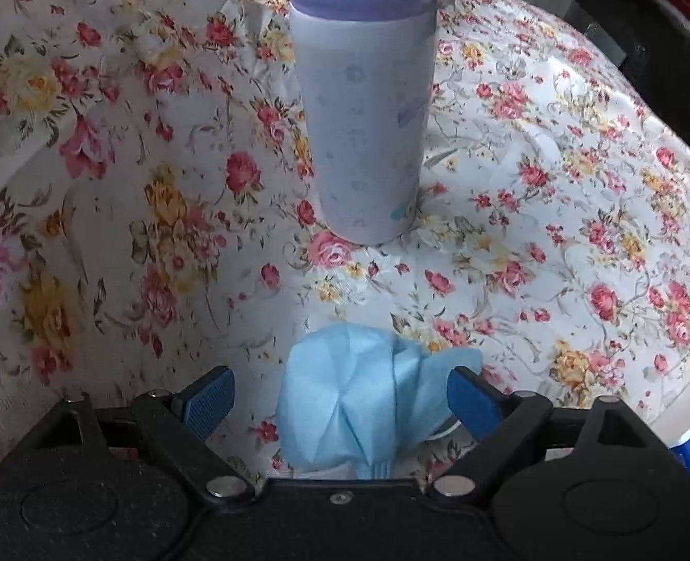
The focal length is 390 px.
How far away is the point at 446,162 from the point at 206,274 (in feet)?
0.567

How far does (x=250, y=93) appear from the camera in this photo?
21.2 cm

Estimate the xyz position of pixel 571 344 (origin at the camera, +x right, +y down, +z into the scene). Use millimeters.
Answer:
(130, 36, 192)

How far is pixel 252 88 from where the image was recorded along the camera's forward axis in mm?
215

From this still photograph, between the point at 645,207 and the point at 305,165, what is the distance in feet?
0.875

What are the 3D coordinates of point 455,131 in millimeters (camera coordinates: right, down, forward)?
(80, -109, 259)

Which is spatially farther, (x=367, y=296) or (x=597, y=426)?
(x=367, y=296)

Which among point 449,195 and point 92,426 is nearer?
point 92,426

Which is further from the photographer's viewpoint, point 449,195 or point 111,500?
point 449,195

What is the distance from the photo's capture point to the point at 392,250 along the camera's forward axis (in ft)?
0.739

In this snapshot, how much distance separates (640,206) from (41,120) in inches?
14.46

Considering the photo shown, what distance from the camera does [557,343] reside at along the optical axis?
7.59 inches

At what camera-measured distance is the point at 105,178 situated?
12.0 centimetres

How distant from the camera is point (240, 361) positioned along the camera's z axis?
184 millimetres

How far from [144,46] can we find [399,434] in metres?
0.208

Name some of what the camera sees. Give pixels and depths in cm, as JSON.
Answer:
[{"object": "crumpled light blue face mask", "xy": [364, 401], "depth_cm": 13.4}, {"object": "flowered cloth", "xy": [519, 234], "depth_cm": 22.5}, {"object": "lilac bottle", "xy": [364, 114], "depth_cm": 14.5}]

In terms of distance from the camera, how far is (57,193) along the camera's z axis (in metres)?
0.098

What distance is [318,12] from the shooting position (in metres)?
0.108
